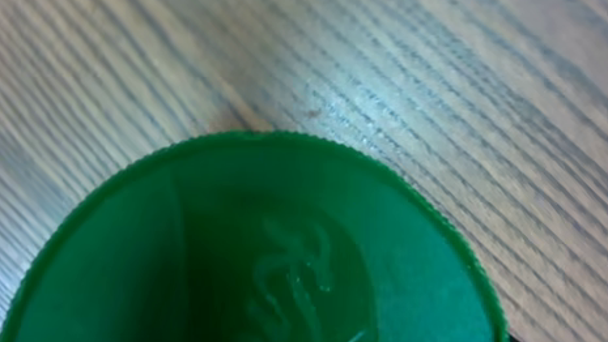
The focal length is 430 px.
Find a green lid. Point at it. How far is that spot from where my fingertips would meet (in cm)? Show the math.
Where the fingertips would meet: pixel (267, 298), depth ≈ 9.5 cm
Green lid: pixel (255, 261), depth ≈ 5.4 cm
Ahead = object depth − fingertip depth = 5.4 − 9.5 = -4.1 cm
Right of the fingertips ≈ -0.1 cm
Down from the fingertips ≈ -2.0 cm
Total distance = √(ahead² + right² + down²) = √((-4.1)² + (-0.1)² + (-2.0)²) = 4.6 cm
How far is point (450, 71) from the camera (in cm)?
15.3
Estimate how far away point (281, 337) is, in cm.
5.4
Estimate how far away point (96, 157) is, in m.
0.153
